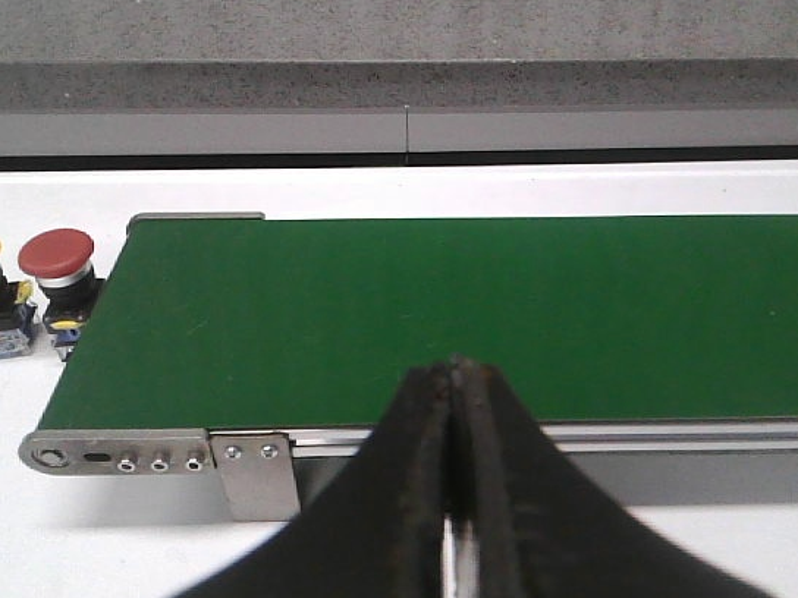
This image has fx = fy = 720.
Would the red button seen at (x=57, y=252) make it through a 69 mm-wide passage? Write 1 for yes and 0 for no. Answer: 1
